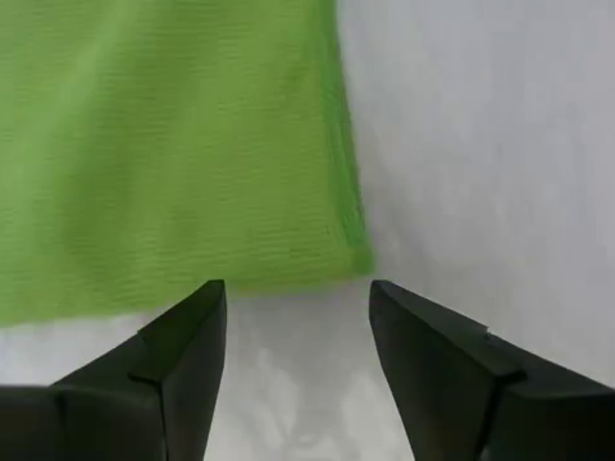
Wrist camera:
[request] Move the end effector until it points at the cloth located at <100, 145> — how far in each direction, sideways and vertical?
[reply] Translate 5.8 centimeters to the left and 3.9 centimeters up.
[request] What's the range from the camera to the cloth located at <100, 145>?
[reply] Somewhere near 12.2 centimeters.
